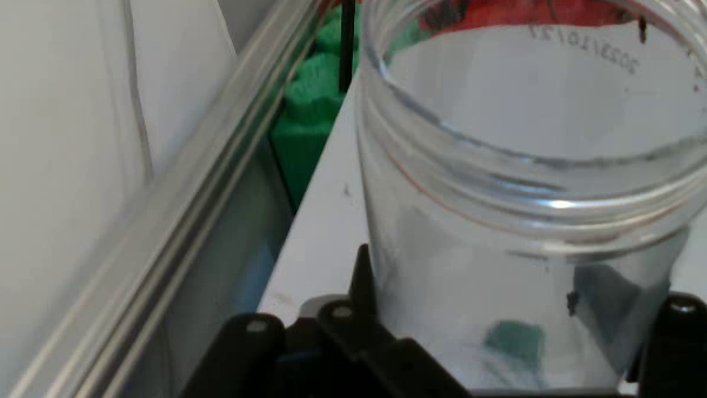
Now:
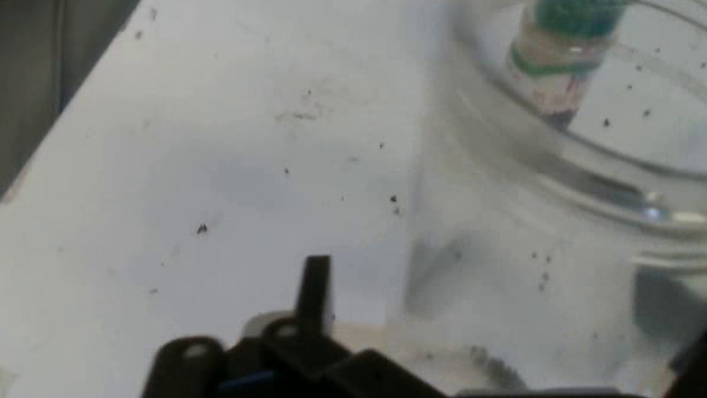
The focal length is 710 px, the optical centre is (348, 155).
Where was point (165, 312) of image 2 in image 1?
out of view
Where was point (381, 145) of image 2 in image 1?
out of view
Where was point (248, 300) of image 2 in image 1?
out of view
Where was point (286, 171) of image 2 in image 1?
out of view
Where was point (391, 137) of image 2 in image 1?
out of view
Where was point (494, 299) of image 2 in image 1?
out of view
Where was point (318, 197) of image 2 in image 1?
out of view
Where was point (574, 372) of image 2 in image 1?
out of view
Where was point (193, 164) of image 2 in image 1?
out of view
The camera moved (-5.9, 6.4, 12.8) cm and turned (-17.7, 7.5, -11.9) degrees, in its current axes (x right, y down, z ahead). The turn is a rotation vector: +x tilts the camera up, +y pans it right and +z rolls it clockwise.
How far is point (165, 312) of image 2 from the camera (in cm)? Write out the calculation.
Match in image 1: out of view, so can't triangulate
Depth by eye ≈ 27.6 cm
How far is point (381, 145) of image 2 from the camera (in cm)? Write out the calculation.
Match in image 1: out of view, so can't triangulate
Depth by eye ≈ 32.6 cm
